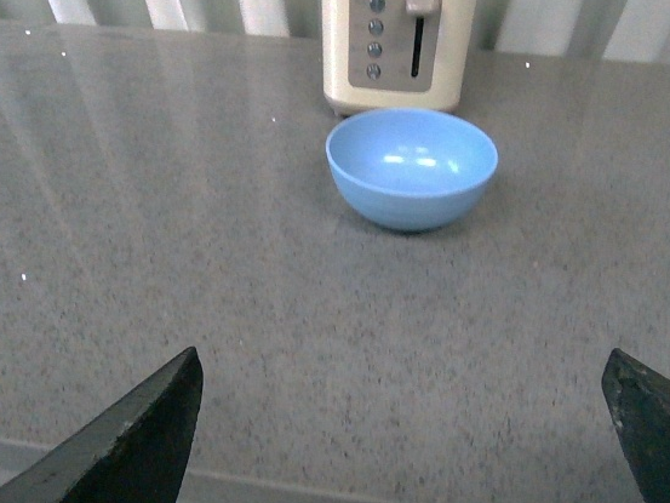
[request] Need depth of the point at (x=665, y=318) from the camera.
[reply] I'd say 12.2 inches.
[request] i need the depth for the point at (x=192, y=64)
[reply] I'd estimate 27.1 inches.
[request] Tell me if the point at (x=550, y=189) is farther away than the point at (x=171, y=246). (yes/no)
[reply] Yes.
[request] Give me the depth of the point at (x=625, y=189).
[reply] 17.0 inches, roughly.
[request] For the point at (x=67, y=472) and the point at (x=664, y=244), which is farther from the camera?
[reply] My answer is the point at (x=664, y=244).
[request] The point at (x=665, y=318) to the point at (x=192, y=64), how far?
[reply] approx 25.3 inches
